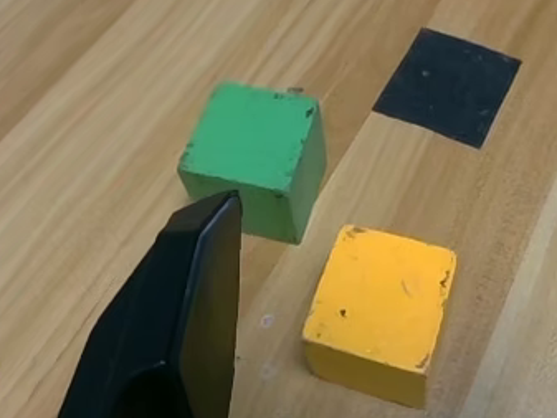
The yellow block at pixel <372, 323>: how wide?
Answer:
37 millimetres
Measure the yellow block at pixel <372, 323> to the green block at pixel <255, 144>, straight line.
Answer:
76 millimetres
What's the z-distance of the green block at pixel <255, 144> from the camera?
Answer:
228 millimetres
